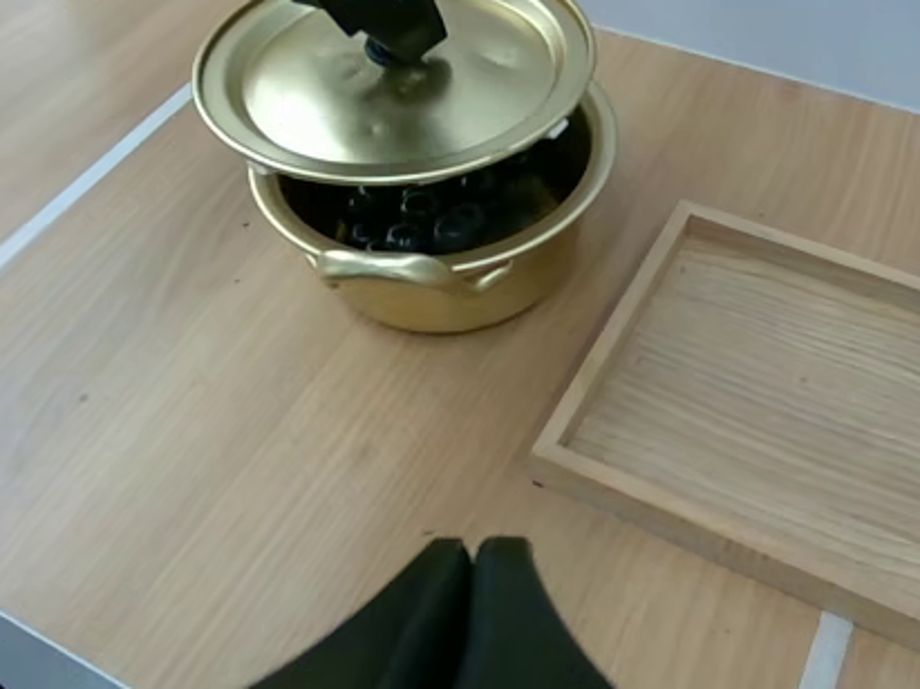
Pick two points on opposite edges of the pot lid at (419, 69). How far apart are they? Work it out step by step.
Physical size ≈ 16.6 cm
Endpoints: (206, 122), (590, 27)
Apparent size = √((590 − 206)² + (122 − 27)²) = 396 px
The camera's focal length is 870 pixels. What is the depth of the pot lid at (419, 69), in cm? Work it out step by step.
Depth = focal length × physical size / apparent size = 870 × 16.6 / 396 = 36.5 cm
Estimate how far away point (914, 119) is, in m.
0.501
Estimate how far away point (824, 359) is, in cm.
39.0
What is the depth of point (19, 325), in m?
0.422
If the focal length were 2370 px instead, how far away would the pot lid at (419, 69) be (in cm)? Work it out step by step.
Depth = focal length × physical size / apparent size = 2370 × 16.6 / 396 = 99.3 cm
